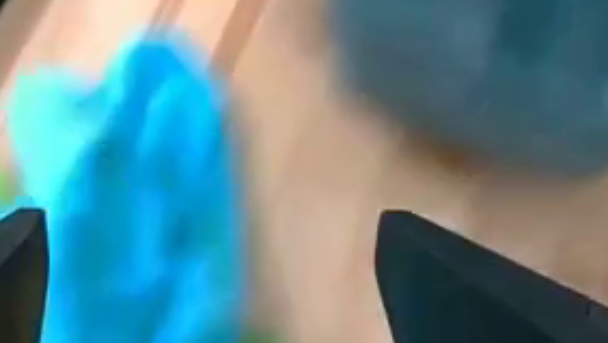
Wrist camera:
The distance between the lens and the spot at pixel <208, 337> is 29.1 centimeters.
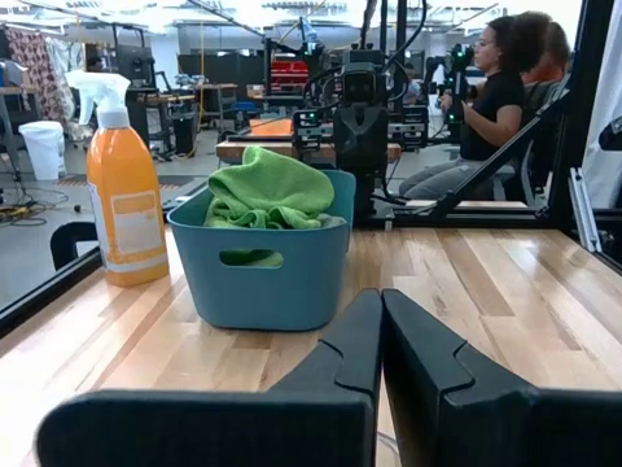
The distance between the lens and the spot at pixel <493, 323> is 44.6 centimeters.
